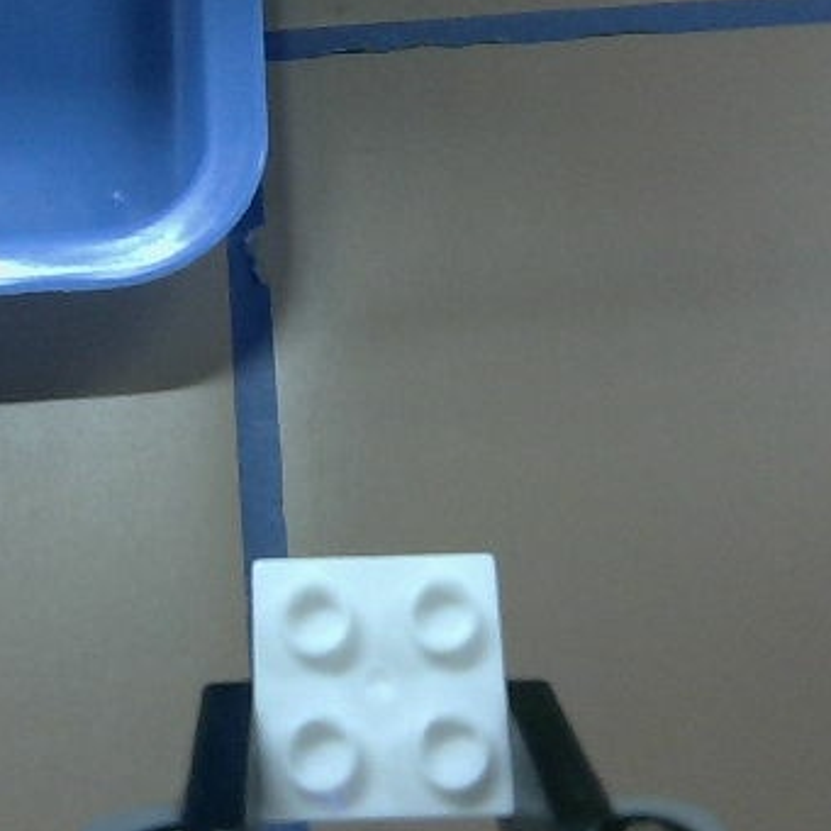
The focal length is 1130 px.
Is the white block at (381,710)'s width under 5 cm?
Yes.

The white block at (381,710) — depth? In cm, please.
14.1

